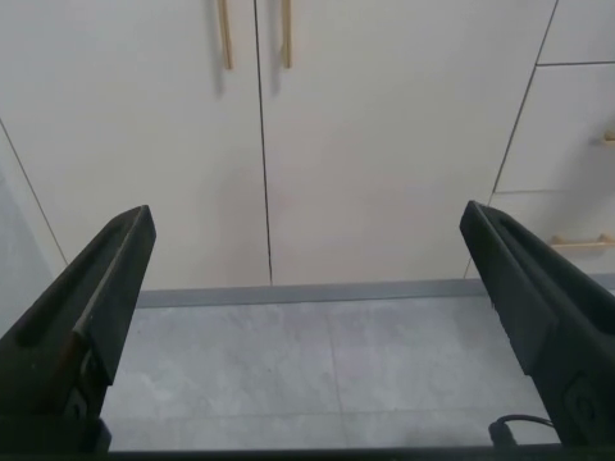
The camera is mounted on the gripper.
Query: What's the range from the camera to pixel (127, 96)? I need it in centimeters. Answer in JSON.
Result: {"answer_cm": 60.6}
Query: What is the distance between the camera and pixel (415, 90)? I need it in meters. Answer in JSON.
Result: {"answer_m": 0.650}
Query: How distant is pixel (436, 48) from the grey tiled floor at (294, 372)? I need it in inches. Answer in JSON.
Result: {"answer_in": 25.6}
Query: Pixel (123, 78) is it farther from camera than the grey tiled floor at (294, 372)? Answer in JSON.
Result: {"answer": false}
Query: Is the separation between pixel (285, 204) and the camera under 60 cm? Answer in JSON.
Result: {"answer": false}
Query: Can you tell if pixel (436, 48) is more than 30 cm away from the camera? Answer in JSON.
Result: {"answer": true}
